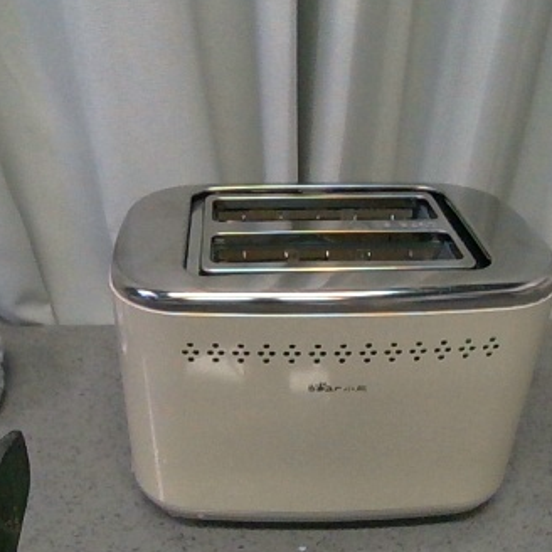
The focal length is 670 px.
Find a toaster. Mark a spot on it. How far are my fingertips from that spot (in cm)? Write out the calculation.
Where the fingertips would meet: pixel (289, 449), depth ≈ 10.0 cm
Toaster: pixel (330, 340), depth ≈ 34.6 cm
Ahead = object depth − fingertip depth = 34.6 − 10.0 = 24.6 cm
Right of the fingertips ≈ 4.1 cm
Down from the fingertips ≈ -0.1 cm
Distance = √(ahead² + right² + down²) = √(24.6² + 4.1² + (-0.1)²) = 24.9 cm
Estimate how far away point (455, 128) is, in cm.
56.4
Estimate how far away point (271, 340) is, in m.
0.346
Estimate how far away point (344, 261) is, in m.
0.383
